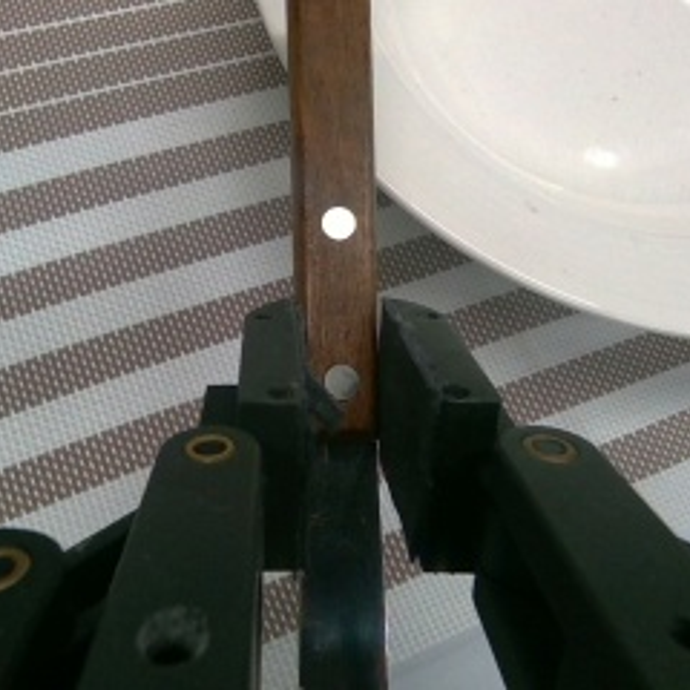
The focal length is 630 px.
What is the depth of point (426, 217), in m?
0.134
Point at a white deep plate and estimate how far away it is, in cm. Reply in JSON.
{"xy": [633, 142], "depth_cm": 18.1}
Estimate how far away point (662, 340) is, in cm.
17.1
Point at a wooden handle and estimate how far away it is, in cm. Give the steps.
Position in the image: (337, 329)
Opposite edges: (298, 217), (373, 215)
Span in the image = sqrt((373 - 298)^2 + (217 - 215)^2) = 75 px
Real span ≈ 1.2 cm
Distance = focal length * real span / span in the image = 630 * 1.2 / 75 = 10.1 cm
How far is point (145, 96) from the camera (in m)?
0.174
